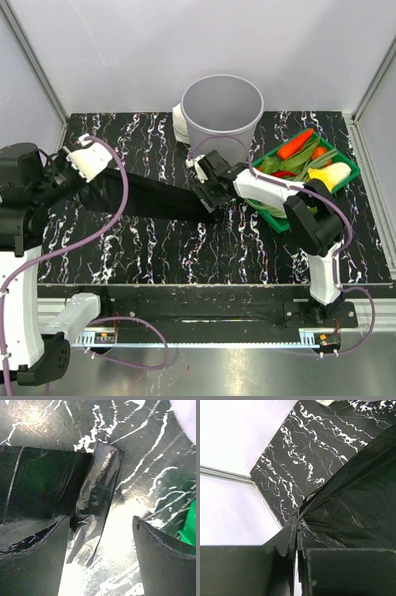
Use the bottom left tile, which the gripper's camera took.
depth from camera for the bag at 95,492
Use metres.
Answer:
The camera is 0.147 metres from the bag at 95,492.
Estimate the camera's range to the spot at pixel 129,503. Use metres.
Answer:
0.170 metres from the camera.
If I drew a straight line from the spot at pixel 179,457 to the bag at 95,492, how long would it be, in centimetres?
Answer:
Close to 8.9 centimetres.
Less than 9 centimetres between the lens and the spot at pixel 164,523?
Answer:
no
